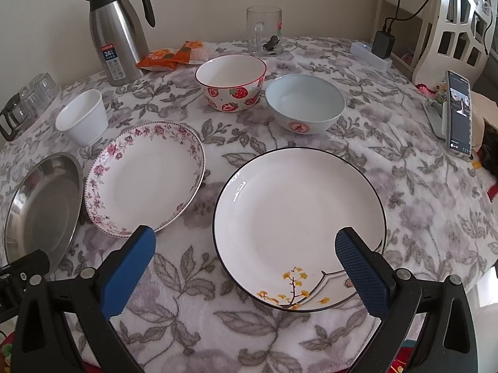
Input: check: width of the strawberry-patterned bowl at column 230, row 80 < 7.7 inches?
Output: Yes
Input: How far off is the strawberry-patterned bowl at column 230, row 80 from whoever took this picture in inches? Digits only.
Output: 15.1
Input: How far does the white plate at column 281, row 210 lie from the point of view of this shot in inches? Digits only.
Output: 9.3
